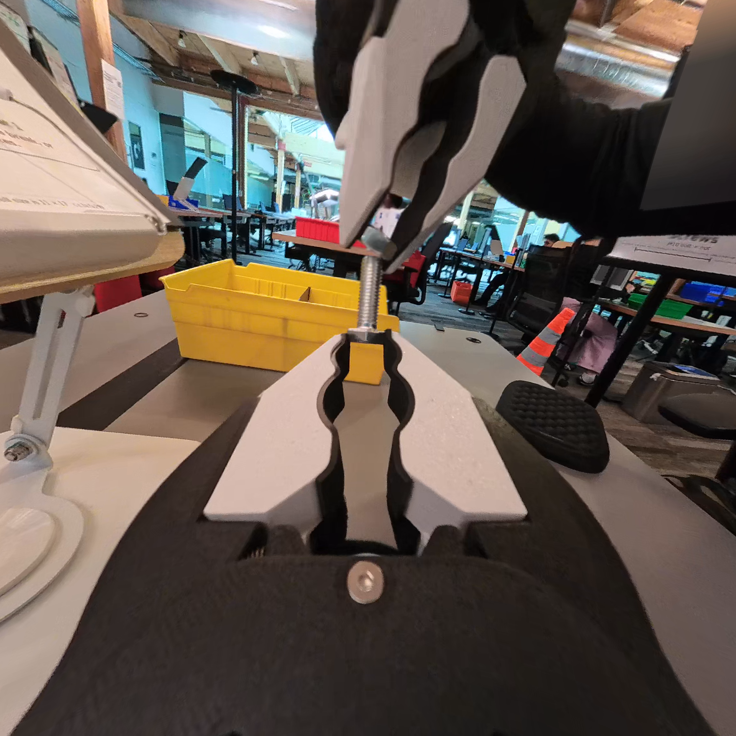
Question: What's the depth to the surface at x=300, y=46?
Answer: Around 127.4 inches.

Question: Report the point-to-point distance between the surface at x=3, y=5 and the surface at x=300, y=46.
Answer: Around 139.7 inches.

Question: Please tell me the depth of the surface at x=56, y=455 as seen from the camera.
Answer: Around 9.1 inches.

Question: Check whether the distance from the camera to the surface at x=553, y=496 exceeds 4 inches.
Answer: No.

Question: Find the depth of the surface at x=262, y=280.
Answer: Around 21.6 inches.

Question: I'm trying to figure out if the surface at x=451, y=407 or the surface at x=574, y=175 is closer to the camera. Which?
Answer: The surface at x=451, y=407.

